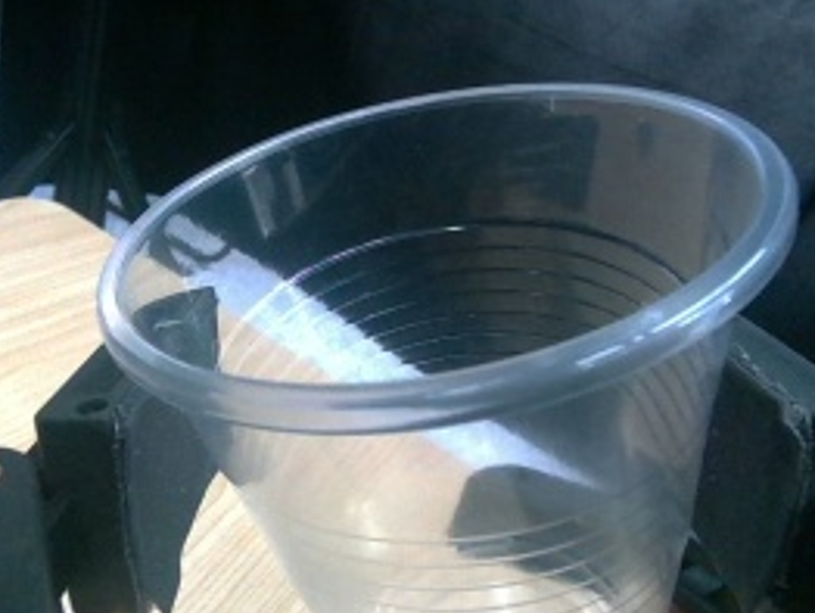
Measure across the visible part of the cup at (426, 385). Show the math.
True size ~ 6.0 cm
Edges: (144, 385), (717, 385)
Apparent size = 717 - 144 = 573 px
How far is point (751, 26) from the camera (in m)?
0.900
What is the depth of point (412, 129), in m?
0.128
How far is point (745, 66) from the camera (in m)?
0.915
